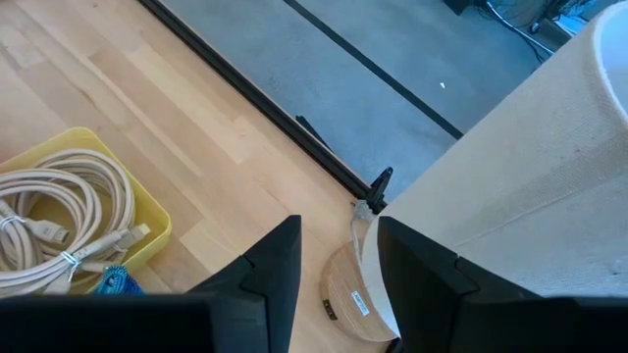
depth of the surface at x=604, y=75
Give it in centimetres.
11 centimetres
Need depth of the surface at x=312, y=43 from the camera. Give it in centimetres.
188 centimetres
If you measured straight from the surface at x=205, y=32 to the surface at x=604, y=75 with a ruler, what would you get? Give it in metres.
1.88 metres
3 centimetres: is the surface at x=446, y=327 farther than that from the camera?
Yes
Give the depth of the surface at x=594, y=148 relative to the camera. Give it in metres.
0.11 metres
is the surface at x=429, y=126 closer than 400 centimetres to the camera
Yes
